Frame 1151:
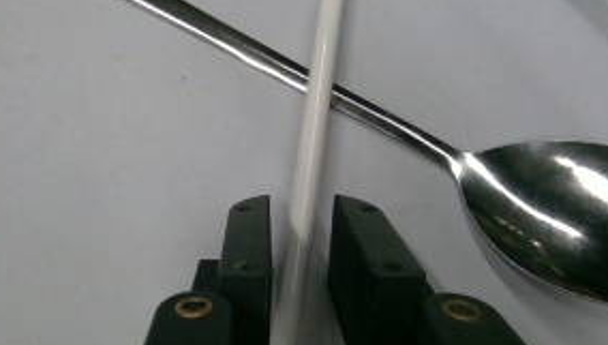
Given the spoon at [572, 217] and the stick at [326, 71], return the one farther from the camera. The stick, by depth.
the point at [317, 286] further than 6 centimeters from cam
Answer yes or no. yes
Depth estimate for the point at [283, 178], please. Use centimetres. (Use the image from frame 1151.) Roughly 11.9 centimeters from the viewpoint.
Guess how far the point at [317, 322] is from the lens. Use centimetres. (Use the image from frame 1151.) I'd say 9.3 centimeters.
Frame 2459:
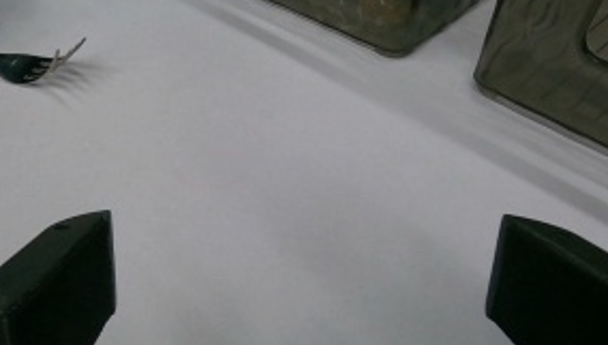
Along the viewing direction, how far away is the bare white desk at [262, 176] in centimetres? About 18.1 centimeters from the camera.
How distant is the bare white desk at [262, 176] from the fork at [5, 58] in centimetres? Looks like 16.7 centimeters.
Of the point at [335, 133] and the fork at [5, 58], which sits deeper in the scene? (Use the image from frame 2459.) The fork at [5, 58], by depth.
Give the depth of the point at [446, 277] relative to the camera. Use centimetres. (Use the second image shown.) Around 15.0 centimeters.
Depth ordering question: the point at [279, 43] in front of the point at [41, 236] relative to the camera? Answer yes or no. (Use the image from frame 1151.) no
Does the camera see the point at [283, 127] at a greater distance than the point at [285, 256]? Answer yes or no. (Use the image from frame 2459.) yes
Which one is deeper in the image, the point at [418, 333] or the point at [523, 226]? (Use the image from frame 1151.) The more distant is the point at [523, 226].
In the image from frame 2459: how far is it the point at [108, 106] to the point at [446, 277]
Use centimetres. That's roughly 16.7 centimeters.
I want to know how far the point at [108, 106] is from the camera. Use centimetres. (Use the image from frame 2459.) It's 21.7 centimeters away.
